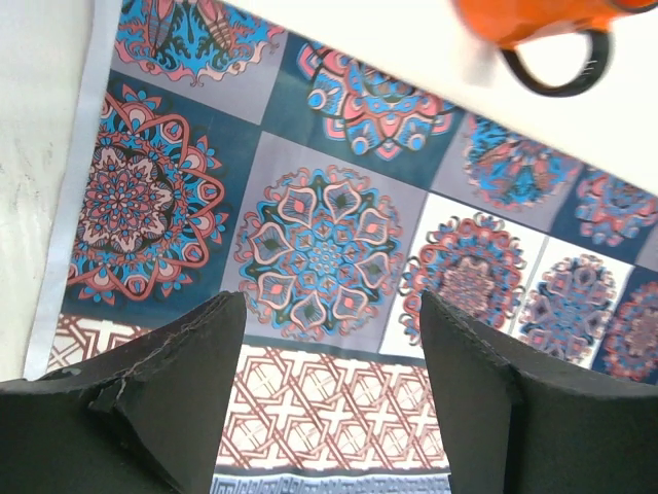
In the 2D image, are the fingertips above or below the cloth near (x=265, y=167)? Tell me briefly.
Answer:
In the 2D image, the fingertips are below the cloth near (x=265, y=167).
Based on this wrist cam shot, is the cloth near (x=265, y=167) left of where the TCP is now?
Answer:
yep
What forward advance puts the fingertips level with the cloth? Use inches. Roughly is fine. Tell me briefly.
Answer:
About 4 in along the axis.
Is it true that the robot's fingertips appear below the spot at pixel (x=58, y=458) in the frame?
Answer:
Nope.
